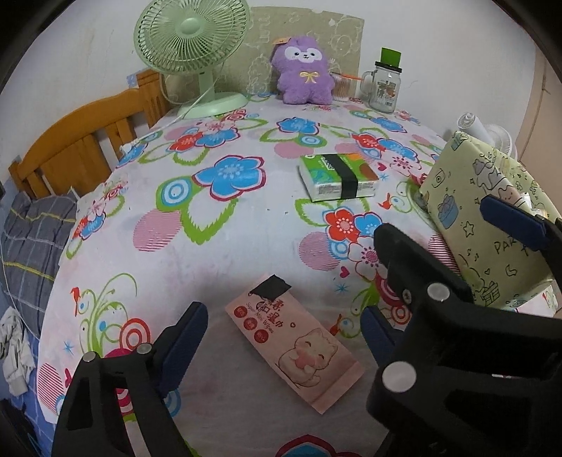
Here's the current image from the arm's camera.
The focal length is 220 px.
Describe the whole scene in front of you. A table covered with a white cloth printed with colourful flowers stretches away from the gripper, with a flat pink item with a cartoon animal on it lying close by. Further back are a green and yellow item with a black band, a green fan, a purple plush toy and a clear jar with a green lid. A patterned box stands on the right, and a wooden chair is on the left.
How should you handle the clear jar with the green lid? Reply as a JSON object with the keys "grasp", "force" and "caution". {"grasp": "around the sides of the body", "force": "gentle but secure", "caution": "keep it upright and don't lift it by the lid, as it may be breakable"}
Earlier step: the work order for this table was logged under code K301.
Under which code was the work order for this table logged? The work order was logged under code K301.
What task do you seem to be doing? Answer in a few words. Probably picking up the pink item.
The spot at (x=364, y=115): less than 70 centimetres from camera? yes
